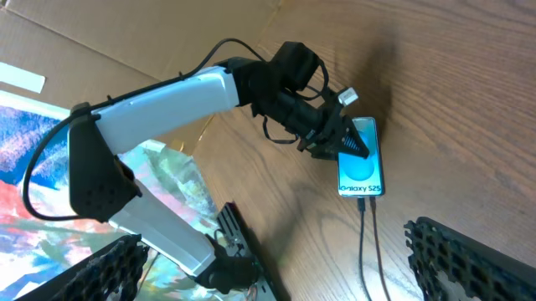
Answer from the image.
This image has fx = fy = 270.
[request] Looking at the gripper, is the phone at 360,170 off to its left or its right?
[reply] Right
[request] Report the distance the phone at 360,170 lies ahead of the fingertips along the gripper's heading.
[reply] 33.5 centimeters
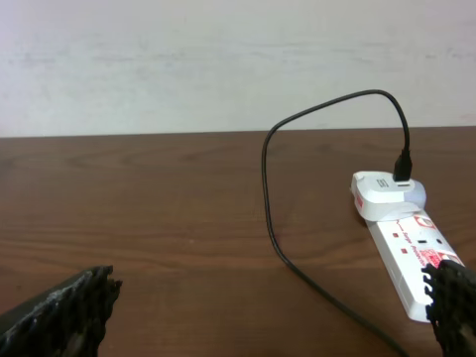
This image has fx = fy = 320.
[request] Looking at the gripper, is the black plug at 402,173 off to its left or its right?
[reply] Right
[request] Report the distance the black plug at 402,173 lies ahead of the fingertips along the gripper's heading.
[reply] 24.1 centimeters
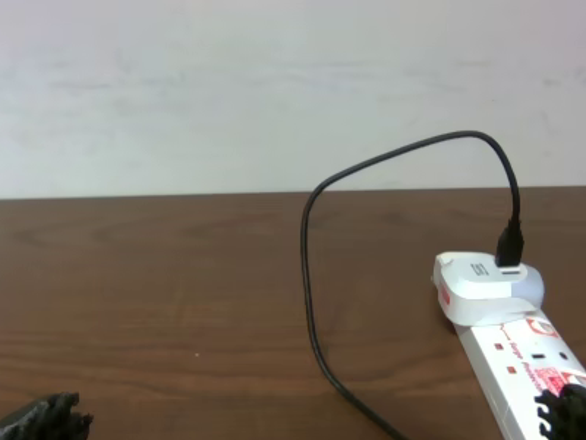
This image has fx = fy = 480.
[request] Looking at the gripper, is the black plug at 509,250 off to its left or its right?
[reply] Right
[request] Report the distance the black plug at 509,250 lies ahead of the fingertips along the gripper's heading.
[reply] 24.2 centimeters
